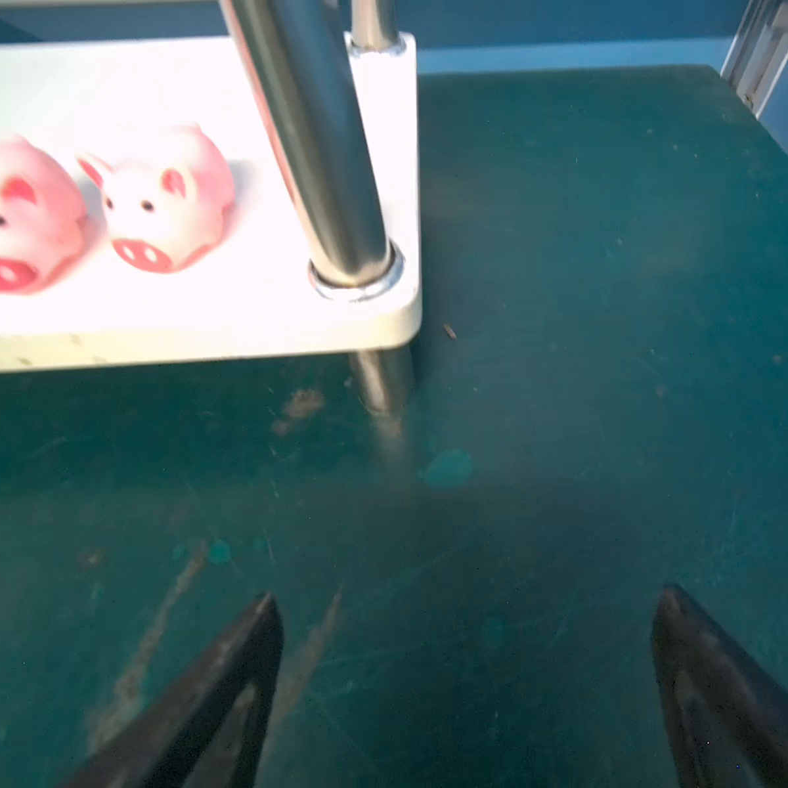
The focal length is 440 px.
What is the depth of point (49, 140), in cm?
17.9
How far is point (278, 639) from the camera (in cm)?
9.6
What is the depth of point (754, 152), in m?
0.287
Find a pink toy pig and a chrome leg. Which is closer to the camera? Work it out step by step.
Pink toy pig: at (8, 211), depth ~ 12.6 cm
Chrome leg: at (380, 368), depth ~ 16.3 cm
Comparison: 12.6 < 16.3
Closer: pink toy pig
